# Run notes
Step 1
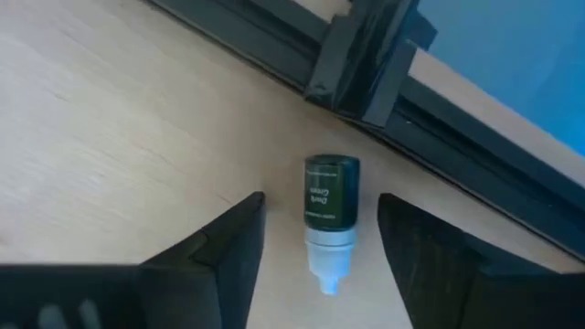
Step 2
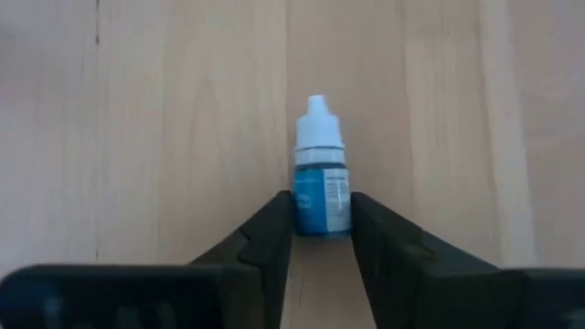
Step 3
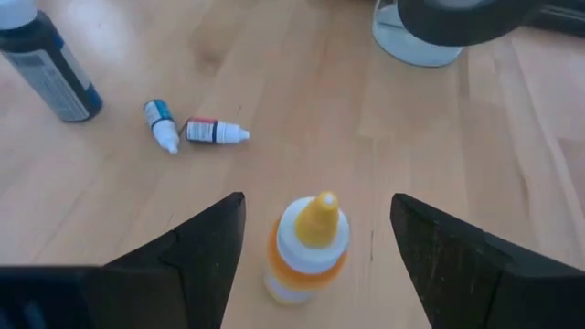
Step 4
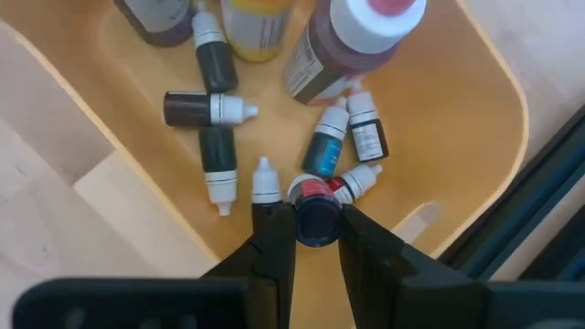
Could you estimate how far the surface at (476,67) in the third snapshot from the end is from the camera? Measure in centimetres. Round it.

roughly 11 centimetres

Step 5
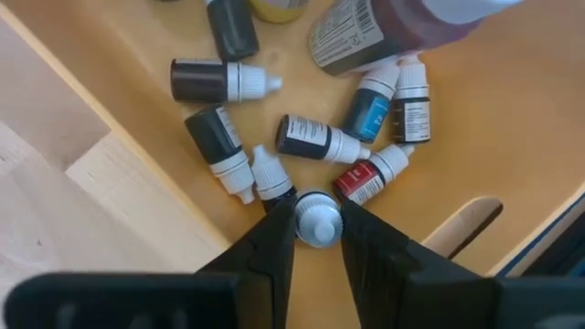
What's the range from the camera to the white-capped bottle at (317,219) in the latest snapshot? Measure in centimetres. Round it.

roughly 10 centimetres

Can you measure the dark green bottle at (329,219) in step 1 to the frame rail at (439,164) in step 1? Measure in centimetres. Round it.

roughly 4 centimetres

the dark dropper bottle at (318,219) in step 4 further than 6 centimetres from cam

yep

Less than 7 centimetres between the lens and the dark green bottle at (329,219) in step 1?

nope

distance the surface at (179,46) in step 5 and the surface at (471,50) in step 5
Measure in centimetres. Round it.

roughly 13 centimetres

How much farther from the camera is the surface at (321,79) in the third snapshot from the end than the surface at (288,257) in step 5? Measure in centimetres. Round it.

22 centimetres

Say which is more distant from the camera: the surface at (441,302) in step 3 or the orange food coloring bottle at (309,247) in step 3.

the orange food coloring bottle at (309,247) in step 3

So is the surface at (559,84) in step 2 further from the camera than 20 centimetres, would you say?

nope

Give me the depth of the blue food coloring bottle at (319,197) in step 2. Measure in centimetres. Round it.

roughly 9 centimetres

